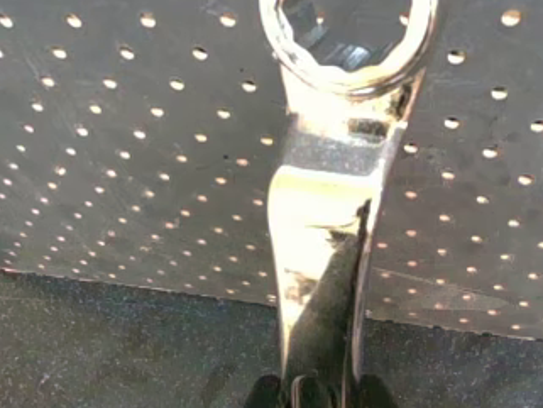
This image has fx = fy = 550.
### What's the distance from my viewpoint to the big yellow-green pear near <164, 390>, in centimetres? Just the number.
big yellow-green pear not found

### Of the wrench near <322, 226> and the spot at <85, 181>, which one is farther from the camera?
spot at <85, 181>

